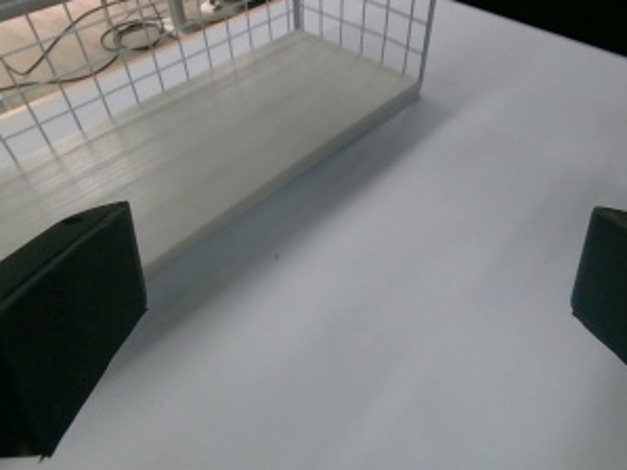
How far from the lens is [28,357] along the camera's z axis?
6.4cm

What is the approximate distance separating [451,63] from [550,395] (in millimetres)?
330

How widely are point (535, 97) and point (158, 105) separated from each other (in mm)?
328

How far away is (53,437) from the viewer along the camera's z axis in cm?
6.8

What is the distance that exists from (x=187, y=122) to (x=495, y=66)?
0.979ft

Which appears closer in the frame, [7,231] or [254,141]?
[7,231]

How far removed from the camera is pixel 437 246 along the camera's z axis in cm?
29.0

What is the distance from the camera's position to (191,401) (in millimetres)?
227

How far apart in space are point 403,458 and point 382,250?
0.12 metres

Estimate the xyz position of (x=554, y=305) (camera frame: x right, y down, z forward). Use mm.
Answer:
(140, 41, 259)

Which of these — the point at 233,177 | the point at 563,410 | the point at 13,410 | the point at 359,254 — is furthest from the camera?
the point at 233,177

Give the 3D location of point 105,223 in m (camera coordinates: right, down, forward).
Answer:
(-0.037, -0.002, 0.082)

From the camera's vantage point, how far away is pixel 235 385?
0.762ft

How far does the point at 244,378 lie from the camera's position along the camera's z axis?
0.23 metres

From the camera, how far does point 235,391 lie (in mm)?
230

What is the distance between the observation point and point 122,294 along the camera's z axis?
8.7 cm

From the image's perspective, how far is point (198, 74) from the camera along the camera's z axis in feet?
1.33

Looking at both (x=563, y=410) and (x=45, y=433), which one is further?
(x=563, y=410)

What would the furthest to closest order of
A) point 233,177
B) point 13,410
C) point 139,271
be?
point 233,177 → point 139,271 → point 13,410

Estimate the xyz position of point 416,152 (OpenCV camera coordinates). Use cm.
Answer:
(8.0, -6.5, 35.3)

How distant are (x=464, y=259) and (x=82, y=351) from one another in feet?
0.81

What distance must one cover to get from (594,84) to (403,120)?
7.67 inches

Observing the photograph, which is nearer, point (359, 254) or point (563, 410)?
point (563, 410)
